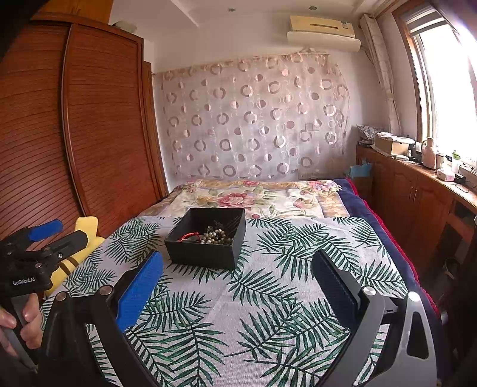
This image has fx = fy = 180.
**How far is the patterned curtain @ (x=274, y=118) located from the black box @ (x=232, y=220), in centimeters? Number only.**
184.9

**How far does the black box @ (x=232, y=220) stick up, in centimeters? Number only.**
5.6

